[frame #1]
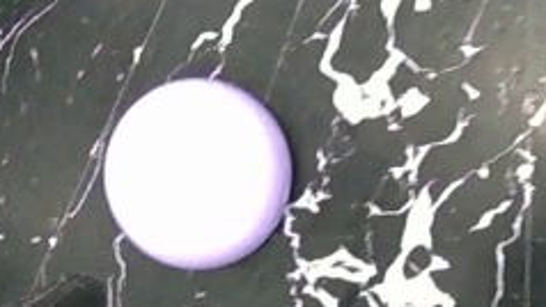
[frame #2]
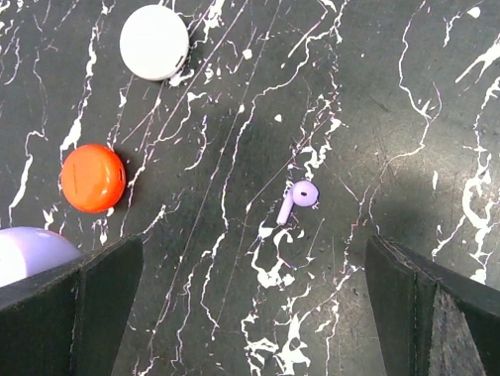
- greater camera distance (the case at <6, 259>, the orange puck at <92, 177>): orange puck
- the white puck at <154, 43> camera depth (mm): 258
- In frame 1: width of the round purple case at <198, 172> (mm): 49
